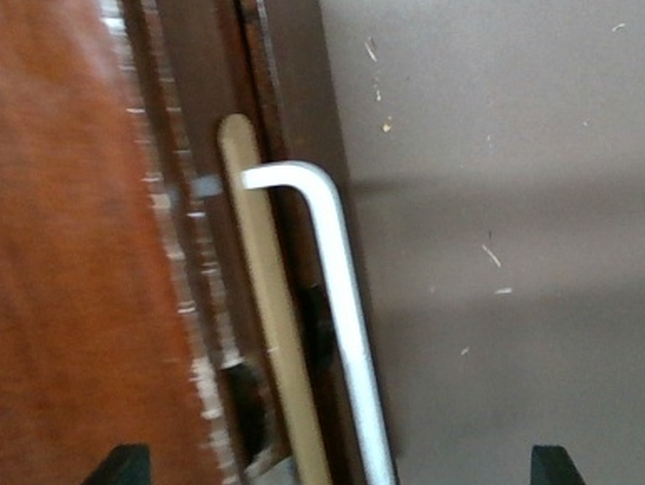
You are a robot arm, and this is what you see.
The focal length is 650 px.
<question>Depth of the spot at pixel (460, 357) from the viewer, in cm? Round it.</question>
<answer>~41 centimeters</answer>
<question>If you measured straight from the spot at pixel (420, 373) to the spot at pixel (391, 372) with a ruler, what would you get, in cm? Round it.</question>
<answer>~2 centimeters</answer>
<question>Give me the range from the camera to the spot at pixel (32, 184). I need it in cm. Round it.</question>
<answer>~20 centimeters</answer>
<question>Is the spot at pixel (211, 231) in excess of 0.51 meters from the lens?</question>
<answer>No</answer>
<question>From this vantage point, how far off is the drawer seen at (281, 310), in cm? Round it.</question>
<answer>~25 centimeters</answer>
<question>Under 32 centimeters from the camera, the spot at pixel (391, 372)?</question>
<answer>No</answer>
